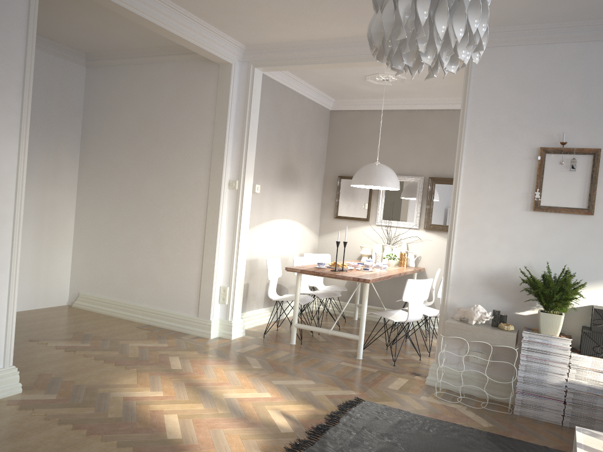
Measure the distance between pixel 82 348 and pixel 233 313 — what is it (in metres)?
1.39

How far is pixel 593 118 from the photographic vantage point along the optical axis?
3.69m

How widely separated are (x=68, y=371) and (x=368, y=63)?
3410 millimetres

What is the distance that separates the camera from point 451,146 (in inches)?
245

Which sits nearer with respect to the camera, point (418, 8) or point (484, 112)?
point (418, 8)

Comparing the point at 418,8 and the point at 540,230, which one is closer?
the point at 418,8

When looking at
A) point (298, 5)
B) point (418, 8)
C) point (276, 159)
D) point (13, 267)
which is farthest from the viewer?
point (276, 159)

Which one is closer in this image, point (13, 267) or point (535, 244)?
point (13, 267)

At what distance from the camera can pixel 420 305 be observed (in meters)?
4.77

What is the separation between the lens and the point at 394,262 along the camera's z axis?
609cm

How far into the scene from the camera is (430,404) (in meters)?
3.72

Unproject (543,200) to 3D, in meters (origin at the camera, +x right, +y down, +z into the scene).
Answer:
(1.78, -0.24, 3.83)

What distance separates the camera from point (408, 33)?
4.85ft

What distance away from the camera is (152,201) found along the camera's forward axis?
5.36 meters

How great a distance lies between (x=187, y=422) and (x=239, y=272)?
2178 millimetres

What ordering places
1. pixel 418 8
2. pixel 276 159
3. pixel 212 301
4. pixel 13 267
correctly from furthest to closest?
pixel 276 159
pixel 212 301
pixel 13 267
pixel 418 8

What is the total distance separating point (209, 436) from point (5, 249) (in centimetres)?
164

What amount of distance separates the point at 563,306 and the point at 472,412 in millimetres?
963

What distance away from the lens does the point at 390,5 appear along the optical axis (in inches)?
58.0

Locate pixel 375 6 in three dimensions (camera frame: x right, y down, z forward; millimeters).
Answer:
(225, -689, 1577)

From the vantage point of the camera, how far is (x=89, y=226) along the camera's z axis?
577 centimetres

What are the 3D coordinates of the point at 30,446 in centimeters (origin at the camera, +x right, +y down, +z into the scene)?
(-134, 105, 258)

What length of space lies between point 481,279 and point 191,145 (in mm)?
2971
